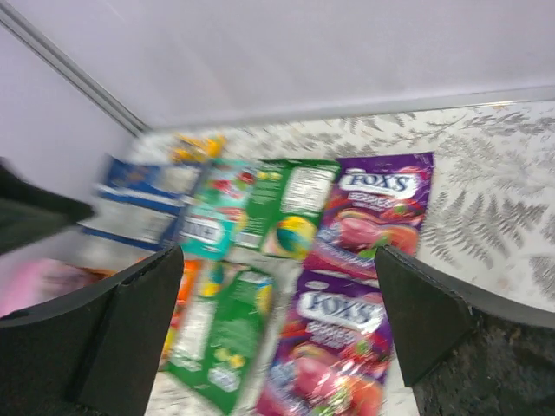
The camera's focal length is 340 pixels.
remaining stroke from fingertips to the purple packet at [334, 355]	0.03 m.
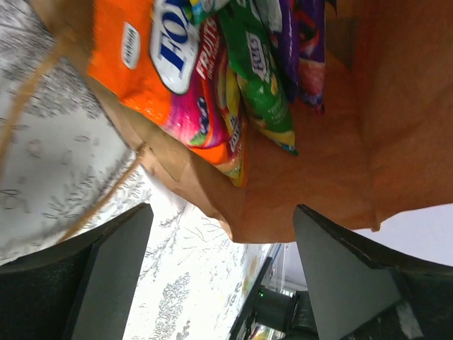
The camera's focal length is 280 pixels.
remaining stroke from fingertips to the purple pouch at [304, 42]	0.16 m.
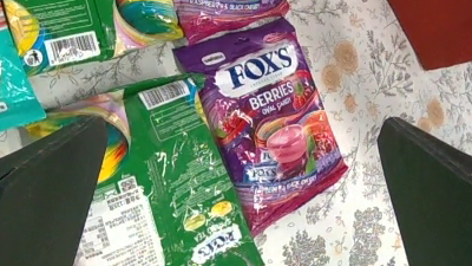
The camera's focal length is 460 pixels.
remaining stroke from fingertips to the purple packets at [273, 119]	0.15 m.
